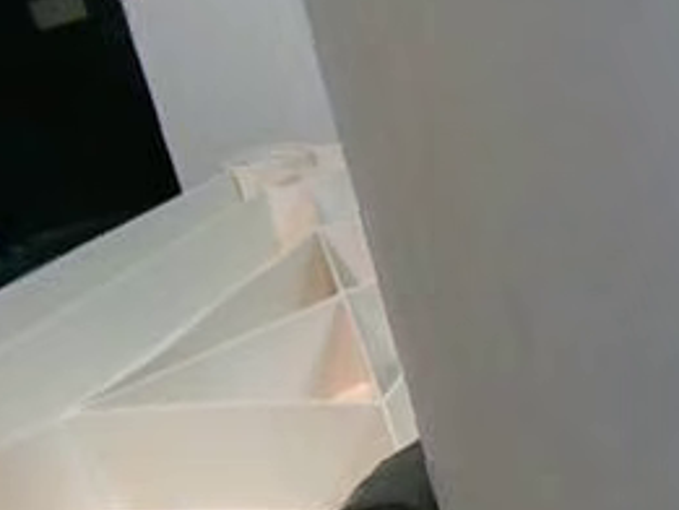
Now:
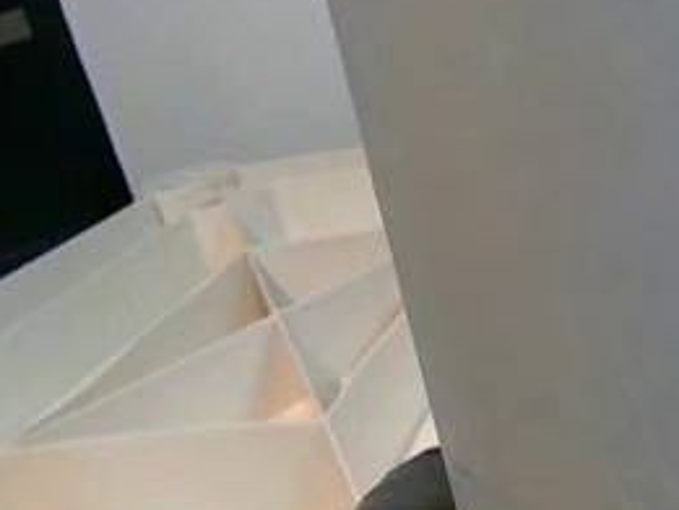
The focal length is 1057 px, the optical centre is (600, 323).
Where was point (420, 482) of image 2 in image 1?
on the gripper
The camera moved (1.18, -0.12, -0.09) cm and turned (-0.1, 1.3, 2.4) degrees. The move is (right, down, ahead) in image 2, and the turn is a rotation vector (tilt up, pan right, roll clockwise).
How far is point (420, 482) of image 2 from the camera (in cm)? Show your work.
In image 1: it moves with the camera, so can't triangulate
Depth: about 7.7 cm
